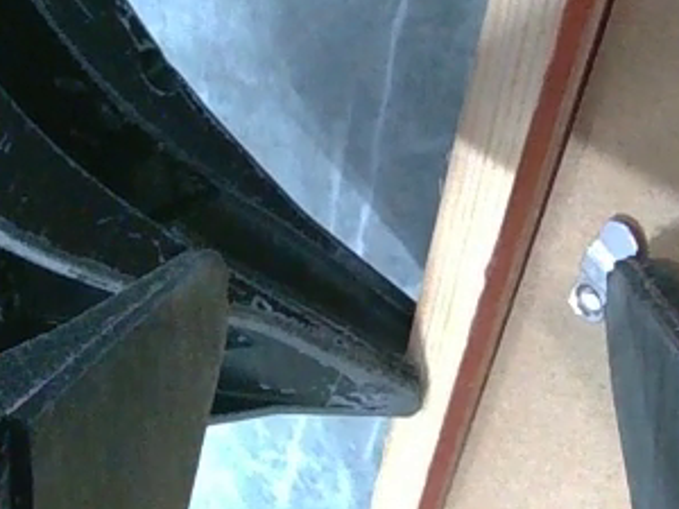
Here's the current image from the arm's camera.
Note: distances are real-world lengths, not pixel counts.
Question: Please estimate how far point 256,473 lies from point 490,419. Answer in a sentence.
Answer: In the real scene, point 256,473 and point 490,419 are separated by 188 millimeters, point to point.

Question: How much farther into the scene does point 361,249 lie than point 173,369? Answer in a sentence.
Answer: Point 361,249 is farther from the camera than point 173,369 by 116 millimeters.

Question: In this picture, how far from the camera is point 490,419? Answer in a sentence.
Answer: The camera is separated from point 490,419 by 203 millimeters.

Question: Depth of point 256,473 from the viewer? Answer in a sentence.
Answer: The distance from the camera to point 256,473 is 376 millimeters.

Question: Which is closer: point 82,356, point 485,437? Answer in a sentence.
Answer: Comparing how far point 82,356 and point 485,437 are from the camera, the nearer is point 82,356.

Question: Depth to point 256,270, please. Answer in a sentence.
Answer: Measured from the camera, point 256,270 is 184 millimeters away.

